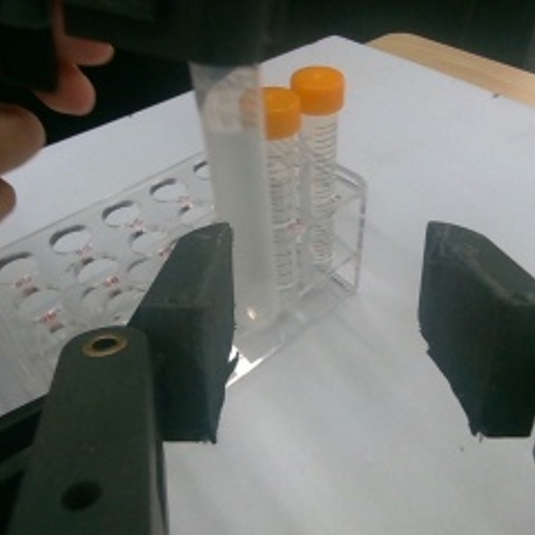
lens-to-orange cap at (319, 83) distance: 18.0 centimetres
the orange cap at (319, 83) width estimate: 1.8 centimetres
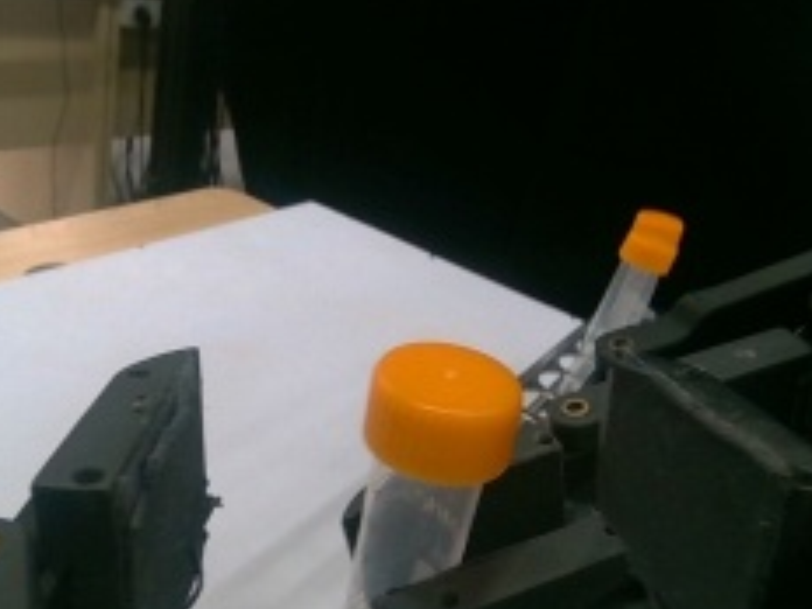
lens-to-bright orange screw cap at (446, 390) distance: 9.9 centimetres
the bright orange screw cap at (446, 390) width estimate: 1.9 centimetres
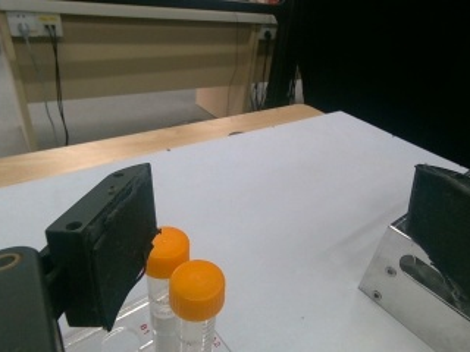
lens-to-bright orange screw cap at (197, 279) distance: 11.7 centimetres
